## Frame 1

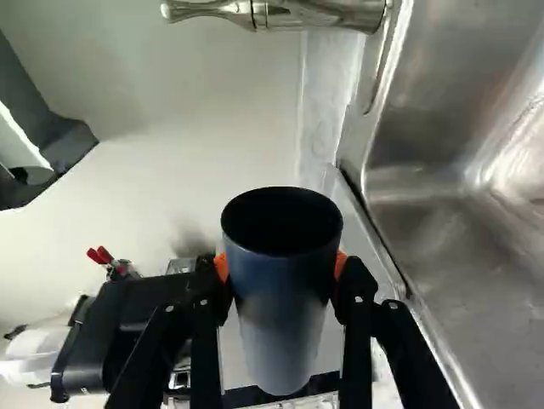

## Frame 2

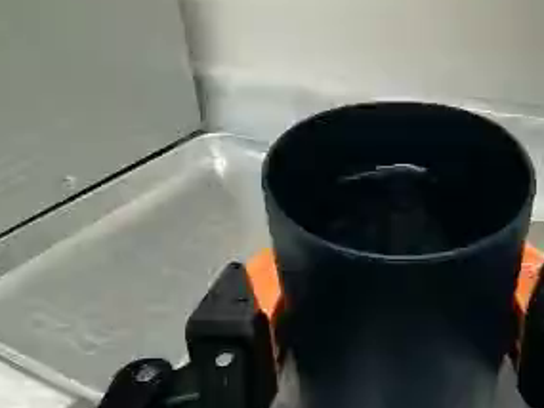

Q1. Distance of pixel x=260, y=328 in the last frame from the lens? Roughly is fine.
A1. About 5 inches.

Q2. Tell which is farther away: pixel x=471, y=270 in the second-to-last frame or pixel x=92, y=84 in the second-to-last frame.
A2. Pixel x=92, y=84 in the second-to-last frame.

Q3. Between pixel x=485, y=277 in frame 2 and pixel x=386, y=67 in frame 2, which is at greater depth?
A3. Pixel x=386, y=67 in frame 2.

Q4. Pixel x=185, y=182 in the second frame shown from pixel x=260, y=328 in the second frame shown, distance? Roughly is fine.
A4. About 18 inches.

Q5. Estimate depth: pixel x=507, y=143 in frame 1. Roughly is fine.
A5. About 12 inches.

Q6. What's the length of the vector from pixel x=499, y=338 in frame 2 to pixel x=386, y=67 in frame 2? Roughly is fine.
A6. About 17 inches.

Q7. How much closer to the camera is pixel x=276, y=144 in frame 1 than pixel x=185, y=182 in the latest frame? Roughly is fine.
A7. 4 inches.

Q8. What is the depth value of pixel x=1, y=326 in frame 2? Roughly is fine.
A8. About 16 inches.

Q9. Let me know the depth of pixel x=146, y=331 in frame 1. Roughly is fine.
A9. About 4 inches.

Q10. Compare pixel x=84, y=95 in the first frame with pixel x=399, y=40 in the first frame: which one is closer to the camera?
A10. Pixel x=399, y=40 in the first frame.

